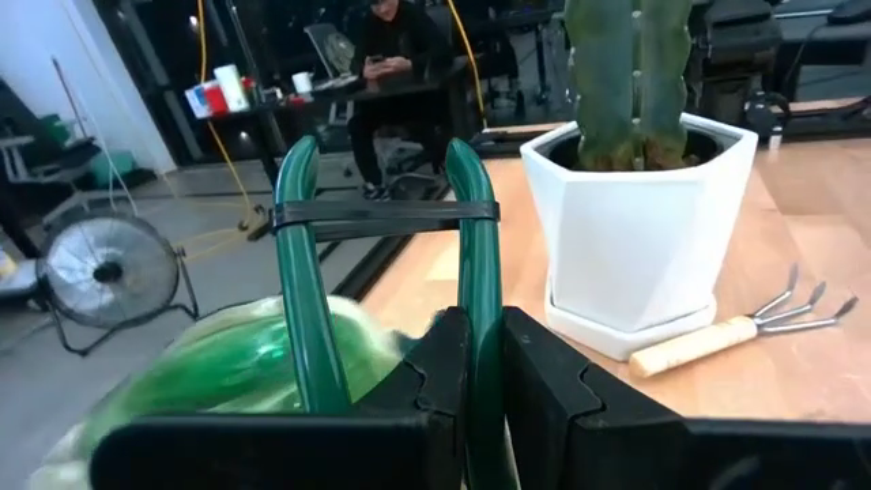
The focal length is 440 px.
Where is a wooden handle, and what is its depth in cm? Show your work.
Pixel: (687, 347)
Endpoints: (630, 368), (755, 323)
Span in the image = sqrt((755 - 630)**2 + (368 - 323)**2) = 133 px
Physical span ~ 9.4 cm
Distance from the camera = focal length * physical span / span in the image = 440 * 9.4 / 133 = 31.1 cm
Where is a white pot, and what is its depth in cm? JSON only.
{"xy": [636, 225], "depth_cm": 26.2}
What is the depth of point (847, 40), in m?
0.758
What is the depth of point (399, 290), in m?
0.444
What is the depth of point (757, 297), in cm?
34.2
